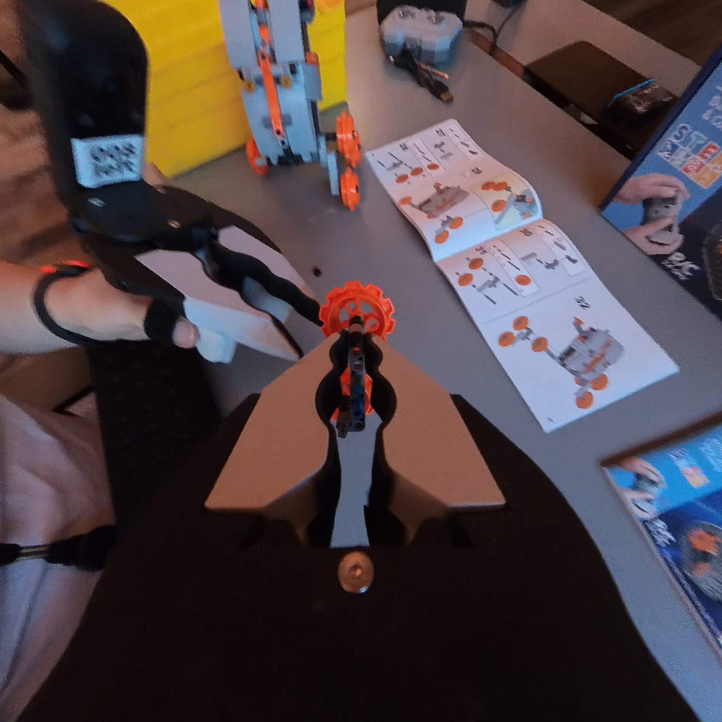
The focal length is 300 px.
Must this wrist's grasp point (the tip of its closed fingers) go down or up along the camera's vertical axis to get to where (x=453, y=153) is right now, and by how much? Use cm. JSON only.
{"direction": "up", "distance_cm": 23.2}

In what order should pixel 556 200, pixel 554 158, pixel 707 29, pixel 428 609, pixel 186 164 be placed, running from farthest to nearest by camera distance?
pixel 707 29 → pixel 186 164 → pixel 554 158 → pixel 556 200 → pixel 428 609

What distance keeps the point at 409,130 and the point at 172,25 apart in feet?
1.17

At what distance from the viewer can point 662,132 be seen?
9.33 inches

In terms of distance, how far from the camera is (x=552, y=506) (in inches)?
2.50

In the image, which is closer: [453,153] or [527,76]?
[453,153]

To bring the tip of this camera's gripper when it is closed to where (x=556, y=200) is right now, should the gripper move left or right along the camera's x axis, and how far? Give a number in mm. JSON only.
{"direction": "right", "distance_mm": 209}

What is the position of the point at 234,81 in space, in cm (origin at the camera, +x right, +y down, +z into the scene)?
(-14.2, -31.2, 33.8)

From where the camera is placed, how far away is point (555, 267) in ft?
0.94

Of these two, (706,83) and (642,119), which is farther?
(642,119)

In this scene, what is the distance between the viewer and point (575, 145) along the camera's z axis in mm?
346

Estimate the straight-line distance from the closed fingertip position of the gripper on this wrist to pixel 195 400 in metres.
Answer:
0.18

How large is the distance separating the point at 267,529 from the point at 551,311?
0.30 meters

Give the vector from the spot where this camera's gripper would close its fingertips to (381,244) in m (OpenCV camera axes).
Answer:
(0.024, -0.111, 0.171)

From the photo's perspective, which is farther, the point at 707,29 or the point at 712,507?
the point at 707,29

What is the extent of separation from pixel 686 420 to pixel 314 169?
1.449ft

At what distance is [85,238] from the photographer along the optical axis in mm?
163

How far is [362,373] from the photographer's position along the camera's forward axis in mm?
148

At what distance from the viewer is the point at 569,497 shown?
22.4 cm

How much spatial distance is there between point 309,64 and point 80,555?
43.9cm

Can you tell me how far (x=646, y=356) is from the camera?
25.3 cm

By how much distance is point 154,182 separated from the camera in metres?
0.40

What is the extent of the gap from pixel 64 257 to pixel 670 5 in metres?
3.27

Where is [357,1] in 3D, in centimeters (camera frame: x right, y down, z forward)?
(-1.7, -156.5, 131.8)

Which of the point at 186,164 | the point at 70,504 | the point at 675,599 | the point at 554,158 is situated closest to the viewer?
the point at 675,599

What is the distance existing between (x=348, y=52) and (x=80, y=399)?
2.062 ft

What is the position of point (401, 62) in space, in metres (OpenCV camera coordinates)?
(0.056, -0.414, 0.421)
